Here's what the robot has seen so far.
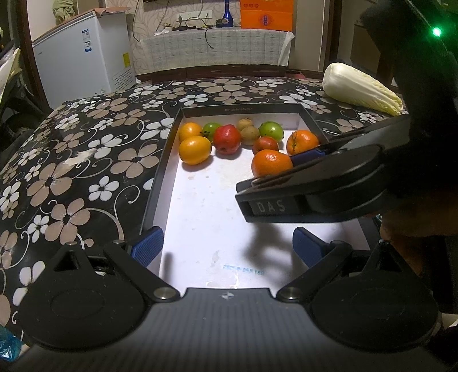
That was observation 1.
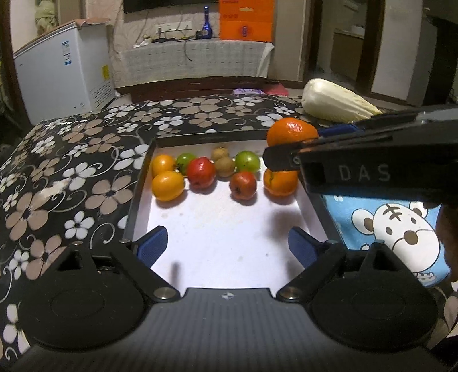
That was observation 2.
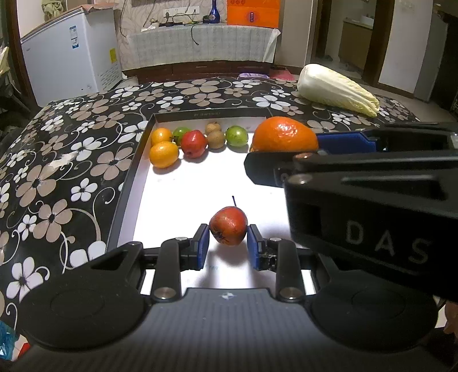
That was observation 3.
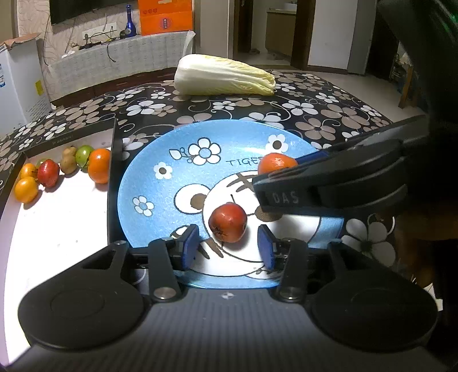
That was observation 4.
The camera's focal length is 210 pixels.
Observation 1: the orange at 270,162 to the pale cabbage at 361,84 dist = 0.335 m
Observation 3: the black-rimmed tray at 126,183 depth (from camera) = 0.200 m
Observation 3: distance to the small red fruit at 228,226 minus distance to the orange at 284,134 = 0.033 m
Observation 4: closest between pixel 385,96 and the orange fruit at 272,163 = the orange fruit at 272,163
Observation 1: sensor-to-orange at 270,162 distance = 0.198 m
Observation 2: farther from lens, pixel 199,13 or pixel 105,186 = pixel 199,13
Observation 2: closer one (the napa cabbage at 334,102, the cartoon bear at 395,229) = the cartoon bear
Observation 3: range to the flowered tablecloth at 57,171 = 0.267 m
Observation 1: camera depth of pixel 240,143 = 0.259 m
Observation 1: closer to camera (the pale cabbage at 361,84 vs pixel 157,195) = pixel 157,195
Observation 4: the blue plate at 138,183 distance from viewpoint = 0.195 m
